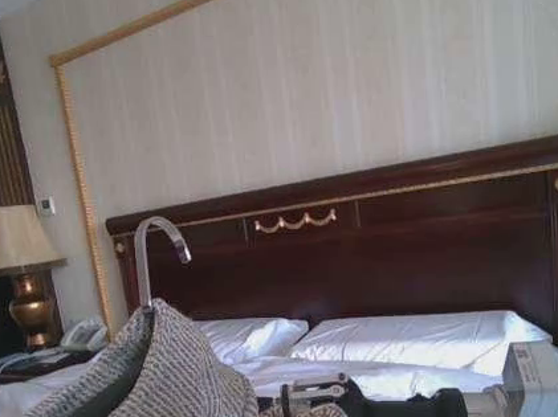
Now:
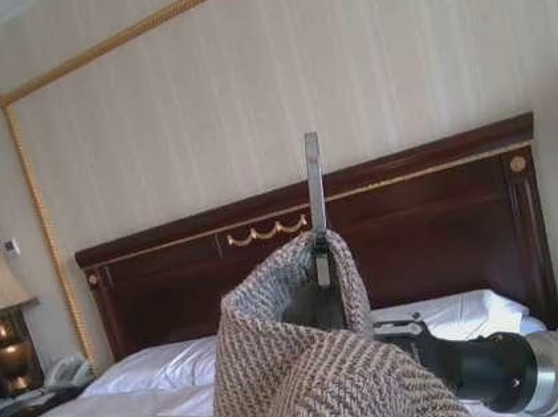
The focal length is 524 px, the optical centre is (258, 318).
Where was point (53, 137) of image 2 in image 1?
[99, 101]
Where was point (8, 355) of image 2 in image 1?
[30, 311]
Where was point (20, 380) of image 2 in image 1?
[39, 337]
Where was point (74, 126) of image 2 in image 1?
[121, 93]
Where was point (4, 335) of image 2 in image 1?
[30, 291]
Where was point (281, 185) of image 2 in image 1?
[315, 177]
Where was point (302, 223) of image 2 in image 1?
[331, 217]
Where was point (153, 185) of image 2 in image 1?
[189, 162]
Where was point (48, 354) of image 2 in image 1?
[69, 314]
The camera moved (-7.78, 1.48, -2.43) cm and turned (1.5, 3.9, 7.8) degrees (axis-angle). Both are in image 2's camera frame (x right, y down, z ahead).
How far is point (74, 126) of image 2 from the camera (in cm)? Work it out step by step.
In image 1: (121, 93)
Lens distortion: small
Corrected for the turn = (121, 93) rotated by (-1.5, -3.9, -7.8) degrees = (55, 127)
Parallax in x = 55 - 74 = -19 px
Pixels from centre = 55 - 258 = -203 px
Depth = (focal length * move right - pixels from centre * move ahead) / parallax = (524 * (-7.78) - (-203) * (-2.43)) / (-19) = (-4076.72 - 493.29) / (-19) = -4570.01 / (-19) = 240.5 cm
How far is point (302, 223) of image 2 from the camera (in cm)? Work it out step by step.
In image 1: (331, 217)
Lens distortion: small
Corrected for the turn = (331, 217) rotated by (-1.5, -3.9, -7.8) degrees = (282, 225)
Parallax in x = 282 - 302 = -20 px
Pixels from centre = 282 - 258 = 24 px
Depth = (focal length * move right - pixels from centre * move ahead) / parallax = (524 * (-7.78) - 24 * (-2.43)) / (-20) = (-4076.72 - (-58.32)) / (-20) = -4018.4 / (-20) = 200.9 cm
